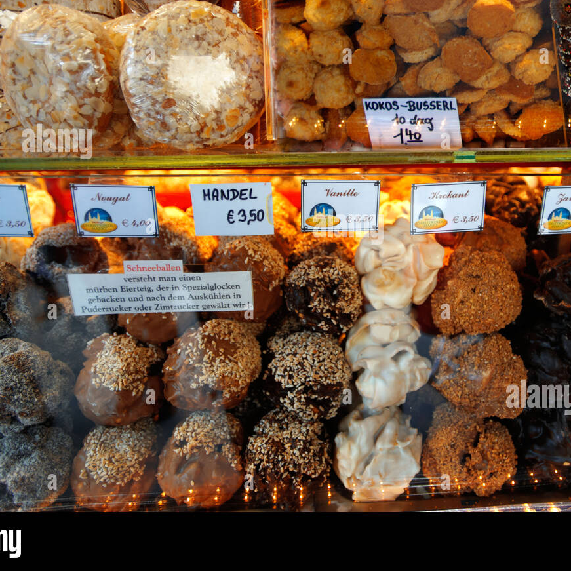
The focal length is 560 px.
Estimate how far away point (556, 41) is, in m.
0.48
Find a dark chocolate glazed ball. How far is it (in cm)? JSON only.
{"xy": [288, 459], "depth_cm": 51.7}
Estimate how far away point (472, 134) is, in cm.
48.8
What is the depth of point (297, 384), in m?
0.52
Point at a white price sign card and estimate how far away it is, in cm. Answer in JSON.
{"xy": [160, 291], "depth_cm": 52.5}
